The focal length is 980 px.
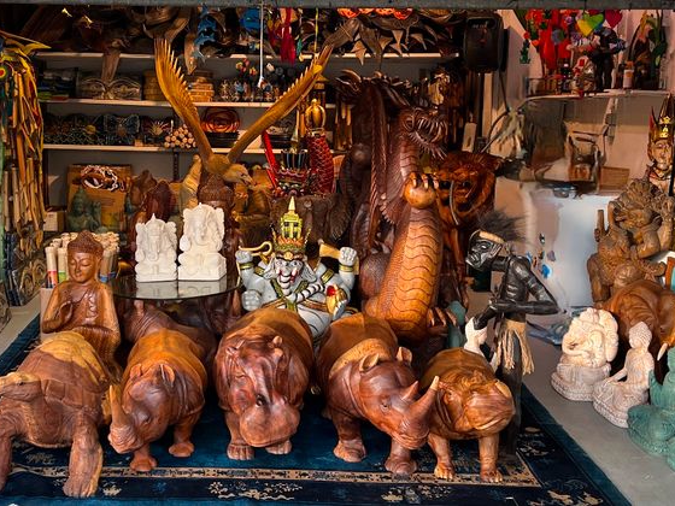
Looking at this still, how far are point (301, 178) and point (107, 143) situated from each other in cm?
299

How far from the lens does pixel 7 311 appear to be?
632 cm

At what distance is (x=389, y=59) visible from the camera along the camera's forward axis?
935 centimetres

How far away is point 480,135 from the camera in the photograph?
386 inches

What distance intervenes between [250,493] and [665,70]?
4122 millimetres

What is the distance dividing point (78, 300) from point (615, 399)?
103 inches

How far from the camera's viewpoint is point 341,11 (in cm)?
748

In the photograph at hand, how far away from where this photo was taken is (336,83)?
6.89 m

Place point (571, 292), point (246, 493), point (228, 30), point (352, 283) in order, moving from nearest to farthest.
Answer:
1. point (246, 493)
2. point (352, 283)
3. point (571, 292)
4. point (228, 30)

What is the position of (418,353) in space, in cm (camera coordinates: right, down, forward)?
(41, 51, 504)

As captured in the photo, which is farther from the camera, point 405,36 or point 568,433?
point 405,36

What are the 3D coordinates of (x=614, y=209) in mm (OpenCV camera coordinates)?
(1572, -251, 5772)

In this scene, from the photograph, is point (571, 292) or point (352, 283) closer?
point (352, 283)

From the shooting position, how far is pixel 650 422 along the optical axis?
14.7ft

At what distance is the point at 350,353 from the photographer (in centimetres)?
408

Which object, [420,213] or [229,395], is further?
[420,213]

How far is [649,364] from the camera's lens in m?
4.76

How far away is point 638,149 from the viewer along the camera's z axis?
23.4 feet

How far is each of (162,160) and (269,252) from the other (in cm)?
479

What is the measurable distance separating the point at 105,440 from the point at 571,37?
4298 millimetres

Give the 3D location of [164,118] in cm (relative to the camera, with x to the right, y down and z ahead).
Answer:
(-166, -129, 934)

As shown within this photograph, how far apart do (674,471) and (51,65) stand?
6892 millimetres

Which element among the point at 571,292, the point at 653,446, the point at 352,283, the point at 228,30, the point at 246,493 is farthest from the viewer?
the point at 228,30
